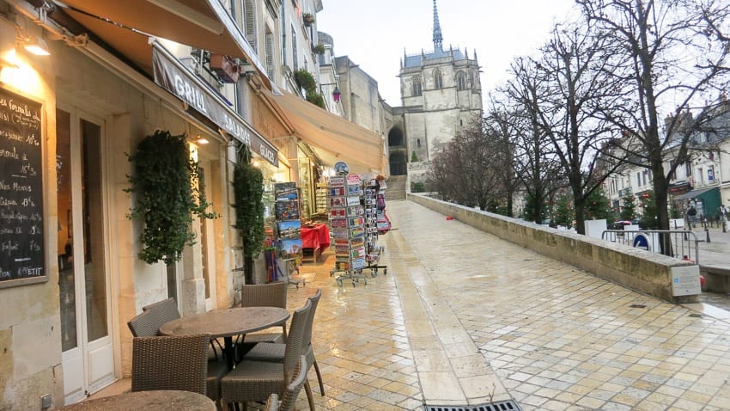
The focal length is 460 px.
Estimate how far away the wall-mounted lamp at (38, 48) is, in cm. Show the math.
Endpoints: (23, 46), (48, 47)
Physical size ≈ 14.3 cm
Size in pixels = √((48 - 23)² + (47 - 46)²) = 25 px
Distance from the camera = focal length · physical size / size in pixels = 460 · 14.3 / 25 = 263.1 cm
